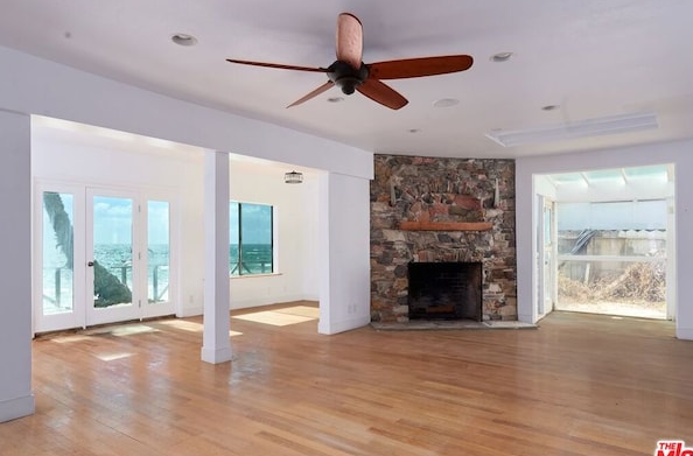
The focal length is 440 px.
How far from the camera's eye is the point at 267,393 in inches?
148

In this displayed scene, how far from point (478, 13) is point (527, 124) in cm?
291

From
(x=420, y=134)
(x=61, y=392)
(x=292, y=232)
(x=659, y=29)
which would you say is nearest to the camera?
(x=659, y=29)

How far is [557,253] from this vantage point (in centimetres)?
847

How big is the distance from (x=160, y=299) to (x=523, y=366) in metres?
5.65

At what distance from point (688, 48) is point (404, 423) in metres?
3.34

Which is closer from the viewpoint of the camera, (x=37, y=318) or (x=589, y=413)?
(x=589, y=413)

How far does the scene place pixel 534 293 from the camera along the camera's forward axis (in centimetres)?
716

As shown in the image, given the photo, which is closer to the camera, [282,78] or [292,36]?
[292,36]

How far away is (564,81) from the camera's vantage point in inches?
151

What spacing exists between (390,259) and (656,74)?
4.19 m

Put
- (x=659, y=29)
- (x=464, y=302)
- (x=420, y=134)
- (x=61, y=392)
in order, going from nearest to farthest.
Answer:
(x=659, y=29) → (x=61, y=392) → (x=420, y=134) → (x=464, y=302)

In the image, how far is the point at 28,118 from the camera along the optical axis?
10.8 feet

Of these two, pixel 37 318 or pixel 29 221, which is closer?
pixel 29 221

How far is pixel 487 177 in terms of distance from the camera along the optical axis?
7363 mm

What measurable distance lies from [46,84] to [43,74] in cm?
8

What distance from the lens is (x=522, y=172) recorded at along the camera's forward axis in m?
7.30

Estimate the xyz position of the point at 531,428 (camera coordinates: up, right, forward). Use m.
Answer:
(-1.39, 1.28, 3.08)

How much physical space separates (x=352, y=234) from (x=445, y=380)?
2948 millimetres

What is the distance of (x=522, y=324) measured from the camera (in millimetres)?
6838

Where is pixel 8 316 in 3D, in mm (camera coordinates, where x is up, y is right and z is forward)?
(-648, -2468, 3167)

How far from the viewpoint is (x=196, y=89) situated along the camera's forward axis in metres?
3.98

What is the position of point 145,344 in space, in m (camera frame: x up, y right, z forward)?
(-1.47, -2.54, 5.51)
